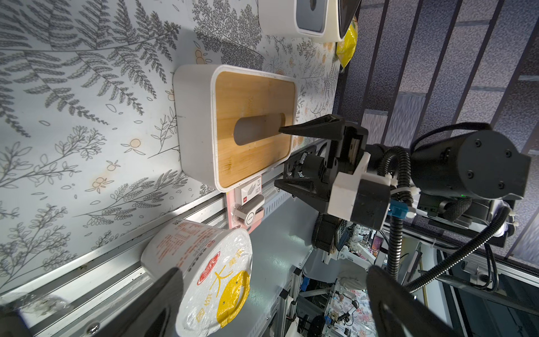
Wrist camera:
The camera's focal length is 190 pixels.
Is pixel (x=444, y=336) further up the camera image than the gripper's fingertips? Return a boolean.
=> False.
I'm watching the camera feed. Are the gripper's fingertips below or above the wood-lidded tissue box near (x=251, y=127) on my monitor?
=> Below.
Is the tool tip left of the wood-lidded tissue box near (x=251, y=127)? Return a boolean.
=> False
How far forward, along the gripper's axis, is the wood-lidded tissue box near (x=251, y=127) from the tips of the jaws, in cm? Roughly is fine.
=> About 16 centimeters.
